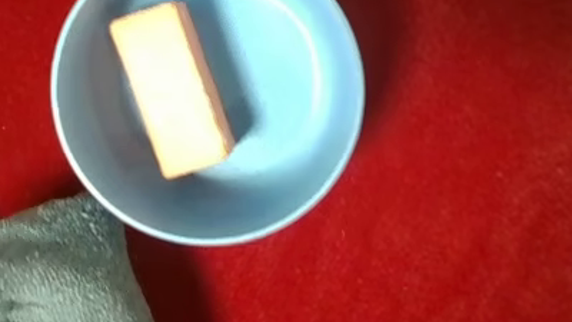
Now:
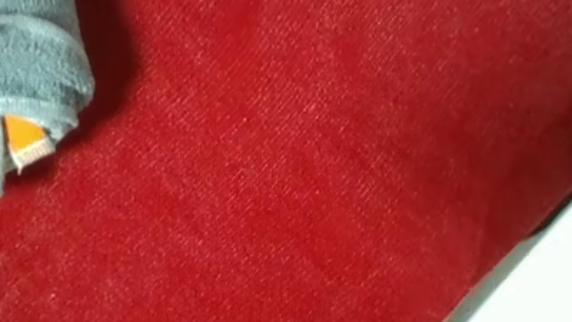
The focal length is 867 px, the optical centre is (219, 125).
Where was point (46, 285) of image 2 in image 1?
out of view
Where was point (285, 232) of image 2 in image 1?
out of view
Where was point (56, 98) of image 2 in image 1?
out of view
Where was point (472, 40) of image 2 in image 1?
out of view
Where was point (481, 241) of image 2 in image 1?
out of view
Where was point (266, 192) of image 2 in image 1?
out of view
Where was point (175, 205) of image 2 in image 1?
out of view
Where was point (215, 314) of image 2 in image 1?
out of view
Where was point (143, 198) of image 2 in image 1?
out of view
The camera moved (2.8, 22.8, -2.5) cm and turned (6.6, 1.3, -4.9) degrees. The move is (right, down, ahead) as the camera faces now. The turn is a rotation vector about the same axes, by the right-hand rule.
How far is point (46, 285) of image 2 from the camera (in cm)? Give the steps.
Match in image 1: out of view, so can't triangulate
Estimated depth: about 39.7 cm
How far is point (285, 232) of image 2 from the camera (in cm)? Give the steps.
Match in image 1: out of view, so can't triangulate
Estimated depth: about 39.3 cm
